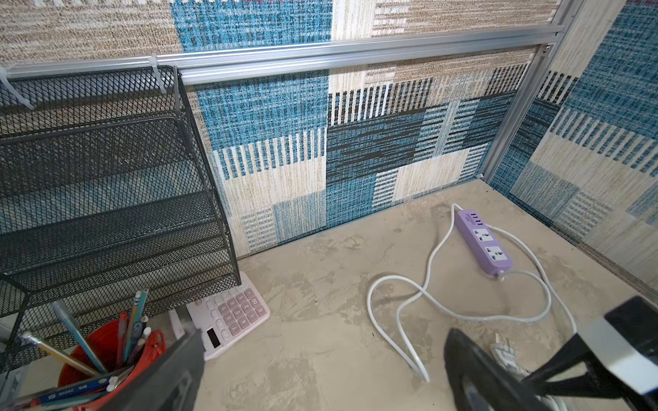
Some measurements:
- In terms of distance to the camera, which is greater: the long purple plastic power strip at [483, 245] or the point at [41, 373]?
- the long purple plastic power strip at [483, 245]
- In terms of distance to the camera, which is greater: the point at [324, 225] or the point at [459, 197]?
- the point at [459, 197]
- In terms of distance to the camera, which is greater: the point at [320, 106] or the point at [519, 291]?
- the point at [519, 291]
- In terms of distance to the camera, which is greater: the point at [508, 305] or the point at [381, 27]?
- the point at [508, 305]
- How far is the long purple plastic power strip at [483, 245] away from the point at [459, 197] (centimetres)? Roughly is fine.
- around 20 cm
